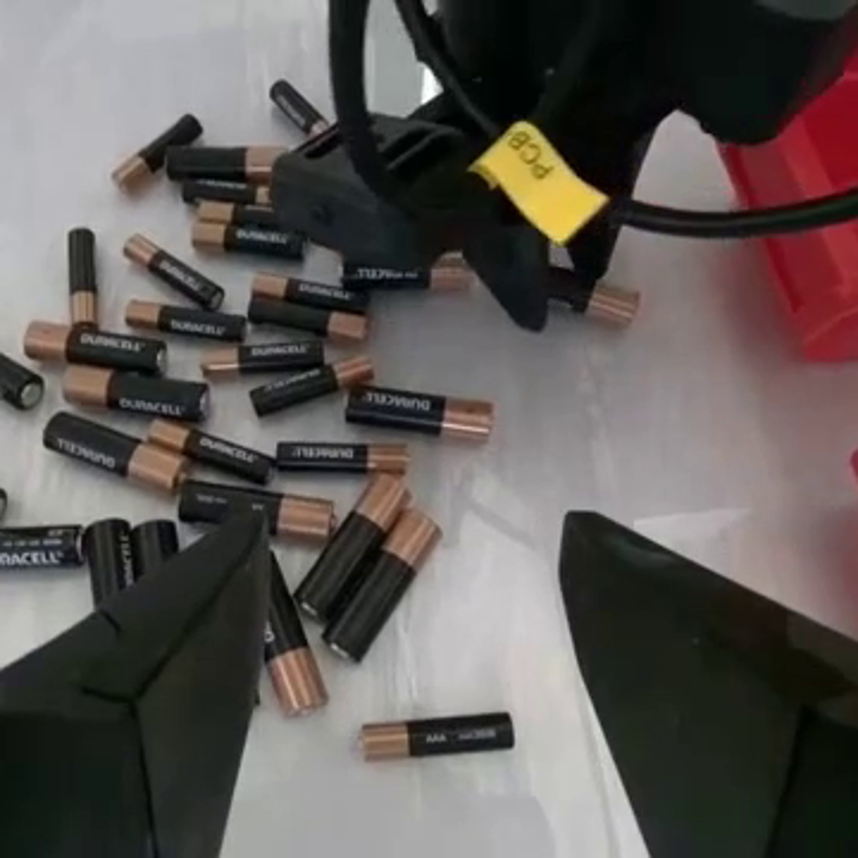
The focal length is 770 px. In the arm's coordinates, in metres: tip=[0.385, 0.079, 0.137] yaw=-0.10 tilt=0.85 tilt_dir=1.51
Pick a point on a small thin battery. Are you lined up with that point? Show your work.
Small thin battery: at (468, 735)
Going straight down, the gripper lands at: (400, 702)
Error right in the picture: about 0.019 m
Error up in the picture: about -0.009 m
Picture right, in the arm's axes = (cos(yaw), sin(yaw)) = (cos(-0.10), sin(-0.10)) = (0.995, -0.100)
Picture up, in the arm's axes = (-sin(yaw), cos(yaw)) = (0.100, 0.995)
Move = error right * picture right + error up * picture up = 0.019 * (0.995, -0.100) + (-0.009) * (0.100, 0.995) = (0.018, -0.011) m
Goal = tip + move = (0.385, 0.079) + (0.018, -0.011) = (0.403, 0.068) m
Length of the move = sqrt(0.018^2 + (-0.011)^2) = 0.021 m
Lined up (within 0.02 m)? 0.021 >= 0.02, so no
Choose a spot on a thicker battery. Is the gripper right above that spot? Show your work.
Thicker battery: at (325, 592)
Going straight down, the gripper lands at: (400, 702)
Error right in the picture: about -0.021 m
Error up in the picture: about 0.030 m
Picture right, in the arm's axes = (cos(yaw), sin(yaw)) = (cos(-0.10), sin(-0.10)) = (0.995, -0.100)
Picture up, in the arm's axes = (-sin(yaw), cos(yaw)) = (0.100, 0.995)
Move = error right * picture right + error up * picture up = -0.021 * (0.995, -0.100) + 0.030 * (0.100, 0.995) = (-0.018, 0.032) m
Goal = tip + move = (0.385, 0.079) + (-0.018, 0.032) = (0.367, 0.111) m
Length of the move = sqrt((-0.018)^2 + 0.032^2) = 0.037 m
Lined up (within 0.02 m)? 0.037 >= 0.02, so no
